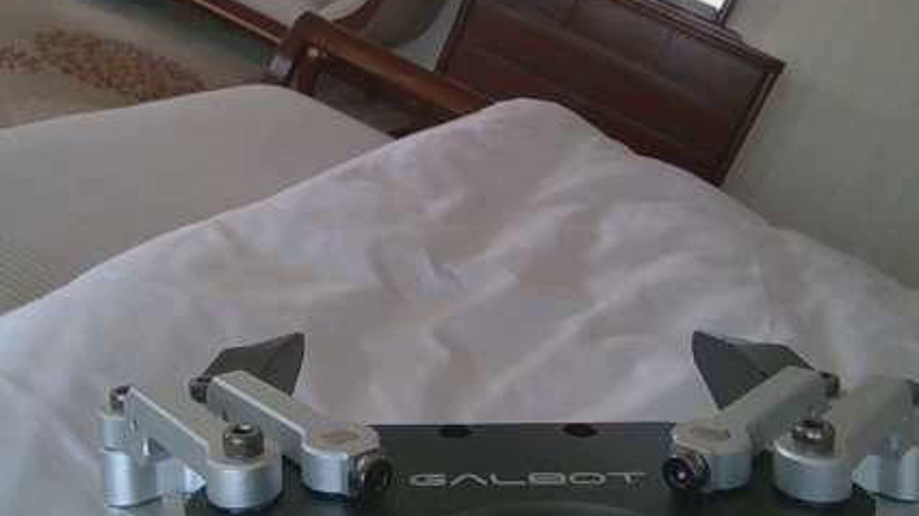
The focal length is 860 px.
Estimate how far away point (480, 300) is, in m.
0.701
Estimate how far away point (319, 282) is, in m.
0.587
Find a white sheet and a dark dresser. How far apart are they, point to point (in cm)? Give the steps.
White sheet: at (501, 267), depth ≈ 77.8 cm
Dark dresser: at (549, 29), depth ≈ 307.6 cm
Difference across the image ≈ 62.8 cm
Depth difference = 307.6 − 77.8 = 229.8 cm
Straight-line distance = √(difference across the image² + depth difference²) = √(62.8² + 229.8²) = 238.2 cm
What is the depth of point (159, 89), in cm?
267.2
